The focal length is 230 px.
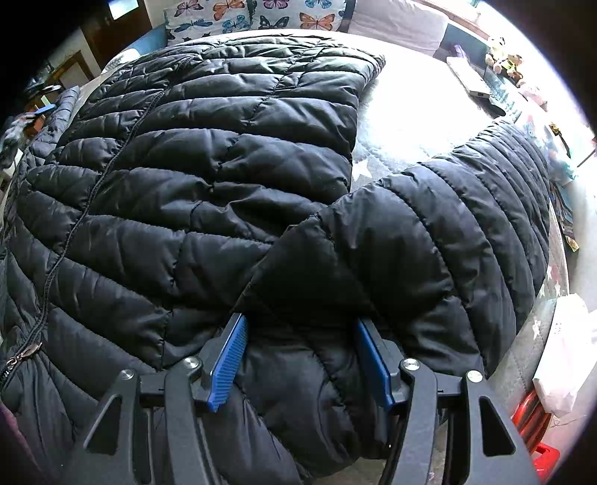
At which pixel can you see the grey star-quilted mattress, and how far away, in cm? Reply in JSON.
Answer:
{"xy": [410, 112], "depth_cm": 21.1}

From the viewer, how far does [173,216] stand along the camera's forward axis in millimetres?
126

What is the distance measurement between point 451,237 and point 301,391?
0.11 meters

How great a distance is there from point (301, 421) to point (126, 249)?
0.14 metres

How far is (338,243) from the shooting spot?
10.6 cm

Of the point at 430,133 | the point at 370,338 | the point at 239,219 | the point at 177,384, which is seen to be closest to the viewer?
the point at 177,384

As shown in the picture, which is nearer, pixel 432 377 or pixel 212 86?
pixel 432 377

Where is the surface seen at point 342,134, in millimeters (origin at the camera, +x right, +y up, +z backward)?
(33, 85, -145)

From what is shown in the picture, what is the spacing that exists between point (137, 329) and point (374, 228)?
141 mm

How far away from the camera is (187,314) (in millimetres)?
113

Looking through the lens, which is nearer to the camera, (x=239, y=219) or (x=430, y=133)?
(x=239, y=219)

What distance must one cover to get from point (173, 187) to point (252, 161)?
0.180 feet

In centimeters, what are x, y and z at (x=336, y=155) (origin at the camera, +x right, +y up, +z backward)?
(2.7, 6.8, -14.4)

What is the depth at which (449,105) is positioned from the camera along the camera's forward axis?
230mm

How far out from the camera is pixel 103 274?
11.3cm

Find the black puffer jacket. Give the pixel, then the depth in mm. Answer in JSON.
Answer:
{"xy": [193, 178], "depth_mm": 134}

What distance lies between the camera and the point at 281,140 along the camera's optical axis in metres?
0.14

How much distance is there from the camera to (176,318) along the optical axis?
0.11 metres

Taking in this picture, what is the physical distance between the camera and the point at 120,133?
15.7 cm
